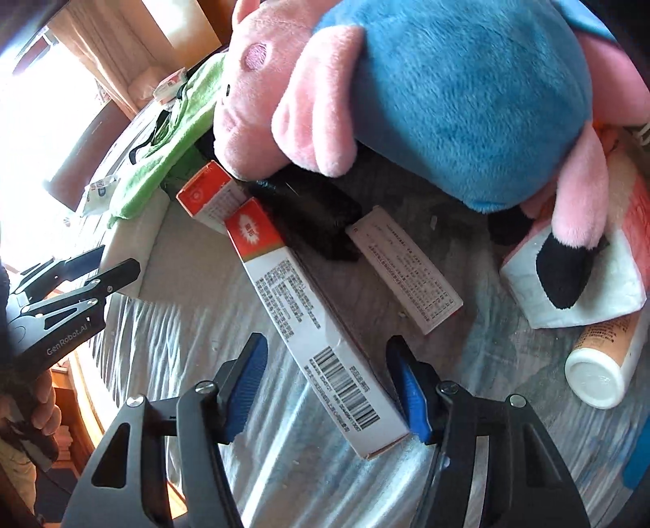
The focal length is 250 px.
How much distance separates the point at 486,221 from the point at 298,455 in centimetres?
19.5

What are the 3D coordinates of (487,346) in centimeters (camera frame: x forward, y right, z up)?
(12.1, 9.6, -4.2)

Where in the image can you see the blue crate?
(638,466)

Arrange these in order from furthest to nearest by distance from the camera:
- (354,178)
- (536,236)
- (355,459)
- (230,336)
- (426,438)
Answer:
(354,178)
(230,336)
(355,459)
(536,236)
(426,438)

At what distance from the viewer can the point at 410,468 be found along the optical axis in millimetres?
105

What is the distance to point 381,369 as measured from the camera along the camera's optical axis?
5.09 inches

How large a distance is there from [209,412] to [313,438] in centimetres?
8.2

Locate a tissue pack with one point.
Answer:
(613,288)

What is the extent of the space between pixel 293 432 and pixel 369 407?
0.062 meters

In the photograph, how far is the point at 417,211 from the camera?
0.518ft

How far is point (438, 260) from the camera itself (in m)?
0.145

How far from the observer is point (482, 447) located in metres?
0.094

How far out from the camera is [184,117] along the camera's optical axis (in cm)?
18.7

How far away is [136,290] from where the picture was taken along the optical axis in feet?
0.613

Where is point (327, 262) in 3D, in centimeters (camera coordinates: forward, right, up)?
(15.2, 0.2, 0.8)

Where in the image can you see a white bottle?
(601,365)

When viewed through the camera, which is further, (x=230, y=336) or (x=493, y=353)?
(x=230, y=336)

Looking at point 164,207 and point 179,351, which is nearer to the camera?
point 179,351

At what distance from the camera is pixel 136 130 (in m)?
0.376

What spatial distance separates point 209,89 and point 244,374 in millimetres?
259
